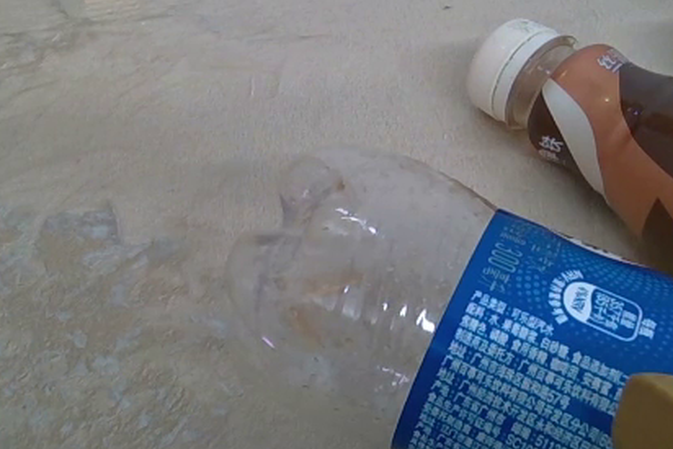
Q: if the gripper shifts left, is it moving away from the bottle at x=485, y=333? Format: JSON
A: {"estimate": true}
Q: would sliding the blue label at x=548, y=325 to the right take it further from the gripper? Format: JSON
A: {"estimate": true}
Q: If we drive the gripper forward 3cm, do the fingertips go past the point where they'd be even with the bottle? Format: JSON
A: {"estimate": true}
